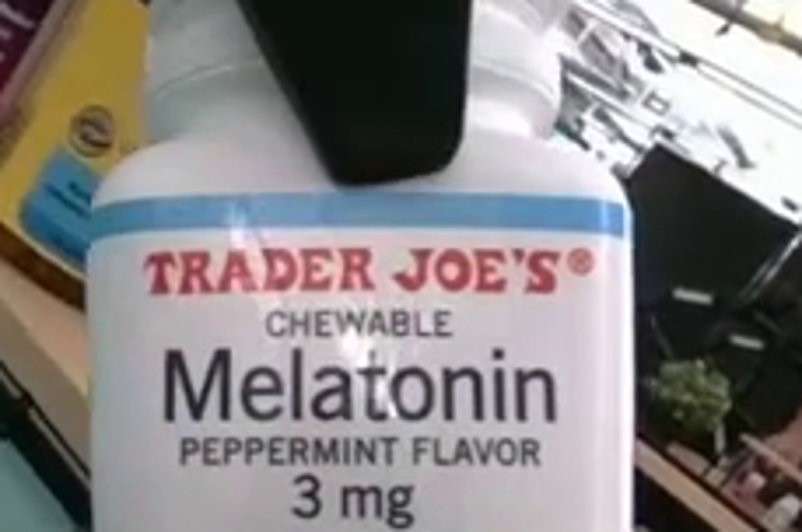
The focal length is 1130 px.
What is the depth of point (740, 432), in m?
2.695
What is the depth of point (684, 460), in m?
2.589
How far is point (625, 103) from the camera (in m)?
4.329
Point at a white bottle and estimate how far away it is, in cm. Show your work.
Pixel: (365, 442)
Edges: (96, 408), (628, 399)
Span in pixels = sqrt((628 - 96)^2 + (408 - 399)^2) = 532 px
True span ≈ 4.4 cm
Distance = focal length * true span / span in pixels = 1130 * 4.4 / 532 = 9.3 cm
